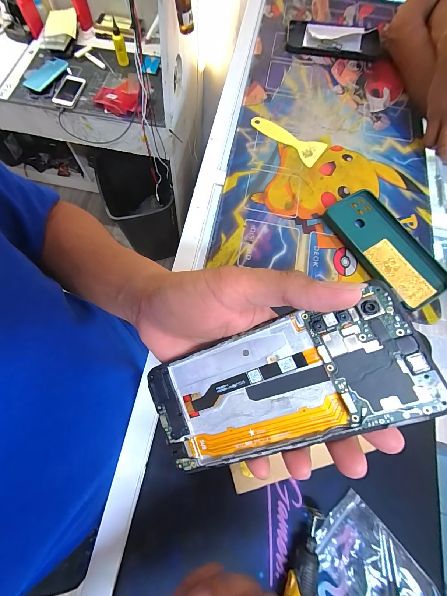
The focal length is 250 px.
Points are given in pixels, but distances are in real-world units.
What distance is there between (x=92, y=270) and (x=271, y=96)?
0.434 meters

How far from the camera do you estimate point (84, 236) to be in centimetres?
24.7

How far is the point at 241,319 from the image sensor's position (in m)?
0.152

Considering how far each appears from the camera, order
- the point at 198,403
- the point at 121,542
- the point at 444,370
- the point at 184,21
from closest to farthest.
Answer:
the point at 198,403, the point at 121,542, the point at 444,370, the point at 184,21

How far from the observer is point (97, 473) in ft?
0.709

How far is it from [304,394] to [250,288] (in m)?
0.073

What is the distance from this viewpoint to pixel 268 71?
439 millimetres

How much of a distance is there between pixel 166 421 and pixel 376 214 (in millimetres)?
372

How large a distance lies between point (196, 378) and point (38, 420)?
0.109 m

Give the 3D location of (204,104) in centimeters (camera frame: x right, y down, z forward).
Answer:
(-9.4, -88.1, 108.1)

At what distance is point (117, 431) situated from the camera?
0.794 feet

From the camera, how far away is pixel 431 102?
37.8 cm

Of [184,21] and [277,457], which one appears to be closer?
[277,457]

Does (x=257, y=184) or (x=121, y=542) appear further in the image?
(x=257, y=184)

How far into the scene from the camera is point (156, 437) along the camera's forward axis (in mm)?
263

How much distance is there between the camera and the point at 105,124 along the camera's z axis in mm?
754

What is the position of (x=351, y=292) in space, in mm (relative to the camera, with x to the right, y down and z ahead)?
(58, -3, 121)

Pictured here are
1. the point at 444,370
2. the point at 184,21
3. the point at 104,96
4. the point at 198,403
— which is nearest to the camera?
the point at 198,403

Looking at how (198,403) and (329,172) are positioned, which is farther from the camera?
(329,172)

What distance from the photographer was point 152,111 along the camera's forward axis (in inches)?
29.57

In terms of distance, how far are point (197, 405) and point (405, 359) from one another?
0.407 feet

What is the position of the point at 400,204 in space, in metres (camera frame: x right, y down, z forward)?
(0.251, -0.137, 0.377)

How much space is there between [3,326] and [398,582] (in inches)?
15.31
